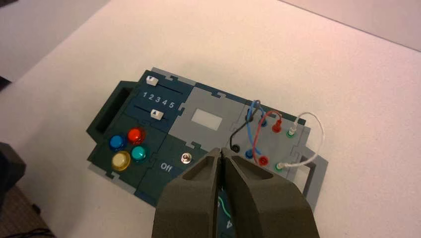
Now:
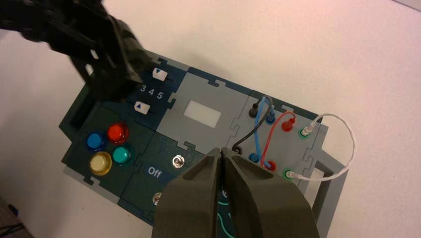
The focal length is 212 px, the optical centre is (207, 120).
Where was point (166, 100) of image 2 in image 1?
[177, 108]
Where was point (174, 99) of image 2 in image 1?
[183, 108]
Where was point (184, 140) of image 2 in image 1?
[191, 140]
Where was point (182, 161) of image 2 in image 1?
[190, 158]
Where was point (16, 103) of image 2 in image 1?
[46, 116]
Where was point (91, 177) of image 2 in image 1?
[112, 172]
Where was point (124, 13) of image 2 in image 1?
[141, 41]
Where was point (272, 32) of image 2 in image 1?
[265, 56]
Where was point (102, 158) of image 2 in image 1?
[122, 156]
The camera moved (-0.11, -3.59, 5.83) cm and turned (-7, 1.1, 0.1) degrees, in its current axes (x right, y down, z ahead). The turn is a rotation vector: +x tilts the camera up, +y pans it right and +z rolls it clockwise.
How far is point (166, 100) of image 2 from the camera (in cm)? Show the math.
Match in image 1: (177, 108)
Lens distortion: small
With the camera's turn undone = (177, 108) rotated by (7, -1.1, -0.1) degrees = (172, 82)
Parallax in y = 82 − 100 = -18 px
Pixels from centre = 82 − 120 = -38 px
Depth = (focal length × move down − pixels from centre × move ahead) / parallax = (212 × (-3.59) − (-38) × 5.83) / (-18) = (-761.08 − (-221.54)) / (-18) = -539.54 / (-18) = 30.0 cm
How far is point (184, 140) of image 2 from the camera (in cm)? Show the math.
Match in image 1: (191, 140)
Lens distortion: small
With the camera's turn undone = (191, 140) rotated by (7, -1.1, -0.1) degrees = (187, 114)
Parallax in y = 114 − 140 = -26 px
Pixels from centre = 114 − 120 = -6 px
Depth = (focal length × move down − pixels from centre × move ahead) / parallax = (212 × (-3.59) − (-6) × 5.83) / (-26) = (-761.08 − (-34.98)) / (-26) = -726.1 / (-26) = 27.9 cm
